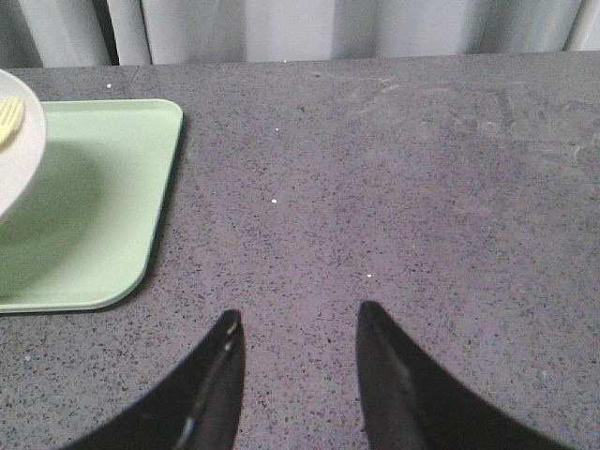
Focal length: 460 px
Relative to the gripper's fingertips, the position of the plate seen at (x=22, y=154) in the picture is higher.
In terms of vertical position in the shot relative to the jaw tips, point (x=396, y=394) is further down.
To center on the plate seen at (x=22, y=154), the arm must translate left.
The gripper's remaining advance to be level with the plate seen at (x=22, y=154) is 0.246 metres.
